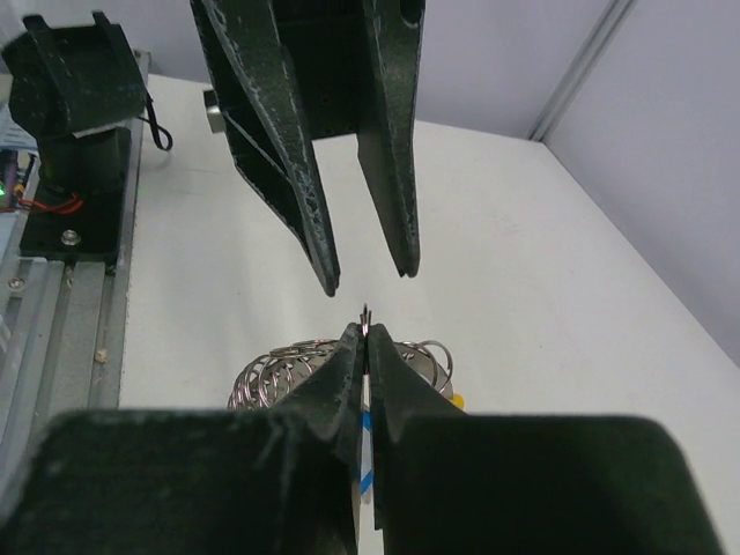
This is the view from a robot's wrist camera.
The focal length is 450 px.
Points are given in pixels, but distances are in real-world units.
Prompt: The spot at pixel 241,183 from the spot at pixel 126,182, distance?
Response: ~114 mm

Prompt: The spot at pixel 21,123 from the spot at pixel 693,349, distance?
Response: ~748 mm

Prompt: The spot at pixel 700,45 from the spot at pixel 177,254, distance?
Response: ~758 mm

